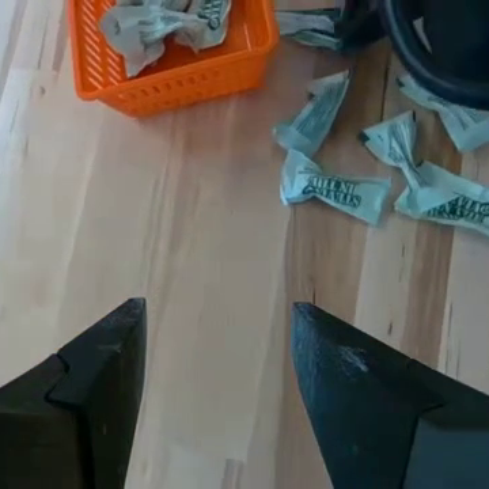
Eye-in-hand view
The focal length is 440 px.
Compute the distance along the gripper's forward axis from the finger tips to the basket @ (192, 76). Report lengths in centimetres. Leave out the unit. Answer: 15.8
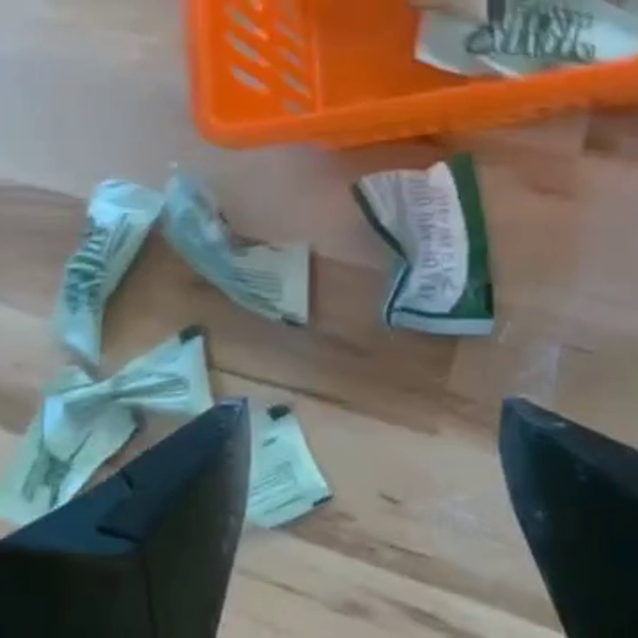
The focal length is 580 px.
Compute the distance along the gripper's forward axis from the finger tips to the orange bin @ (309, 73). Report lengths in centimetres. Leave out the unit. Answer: 8.8
